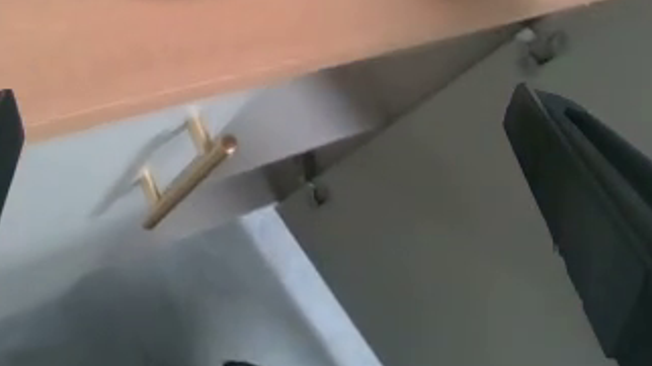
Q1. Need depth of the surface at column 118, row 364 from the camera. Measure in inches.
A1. 37.5 in

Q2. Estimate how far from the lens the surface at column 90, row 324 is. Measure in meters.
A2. 0.942 m

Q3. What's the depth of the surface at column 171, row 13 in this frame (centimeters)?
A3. 30.1 cm

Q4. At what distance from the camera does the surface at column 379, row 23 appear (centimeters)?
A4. 38.1 cm

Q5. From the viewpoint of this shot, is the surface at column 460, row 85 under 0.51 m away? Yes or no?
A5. no

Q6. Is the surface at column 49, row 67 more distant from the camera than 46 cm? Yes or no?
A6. no

